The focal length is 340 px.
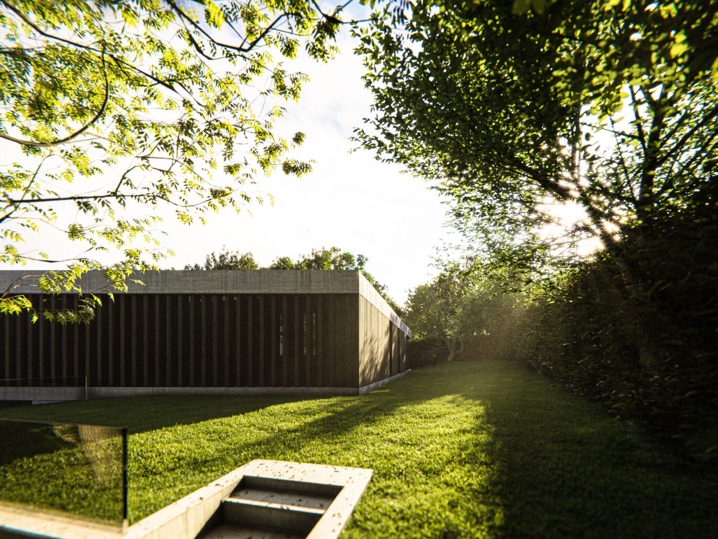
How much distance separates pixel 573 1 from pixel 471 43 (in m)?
1.70

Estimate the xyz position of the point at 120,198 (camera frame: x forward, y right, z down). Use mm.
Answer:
(6113, -4282, -1274)

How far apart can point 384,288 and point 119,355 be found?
3945 cm

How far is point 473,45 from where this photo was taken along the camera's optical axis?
544 cm

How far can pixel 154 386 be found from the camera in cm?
1057

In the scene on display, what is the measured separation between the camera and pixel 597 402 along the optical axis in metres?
7.00

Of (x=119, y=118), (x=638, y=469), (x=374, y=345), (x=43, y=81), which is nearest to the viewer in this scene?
(x=638, y=469)

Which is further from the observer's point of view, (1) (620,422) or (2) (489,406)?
(2) (489,406)

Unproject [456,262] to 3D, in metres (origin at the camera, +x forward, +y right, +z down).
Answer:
(10.45, 2.98, -0.22)

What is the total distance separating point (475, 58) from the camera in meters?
5.45

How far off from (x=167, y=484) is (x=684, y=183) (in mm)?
6296

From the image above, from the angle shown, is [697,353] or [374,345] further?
[374,345]

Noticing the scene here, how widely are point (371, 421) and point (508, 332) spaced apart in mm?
25734

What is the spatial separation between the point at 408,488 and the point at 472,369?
18.4m

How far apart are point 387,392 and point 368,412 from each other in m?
3.89

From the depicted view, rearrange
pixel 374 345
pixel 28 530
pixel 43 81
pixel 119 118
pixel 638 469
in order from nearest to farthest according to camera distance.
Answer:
pixel 28 530 → pixel 638 469 → pixel 43 81 → pixel 119 118 → pixel 374 345

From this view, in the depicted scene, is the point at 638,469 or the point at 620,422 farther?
the point at 620,422

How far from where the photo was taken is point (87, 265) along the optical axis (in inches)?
248

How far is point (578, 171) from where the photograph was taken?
615cm

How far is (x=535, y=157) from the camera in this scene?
21.0ft

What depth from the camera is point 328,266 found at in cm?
3828

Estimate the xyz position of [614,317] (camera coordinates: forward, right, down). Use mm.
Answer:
(4336, 3250, 610)

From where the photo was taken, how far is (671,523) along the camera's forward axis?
2.74m
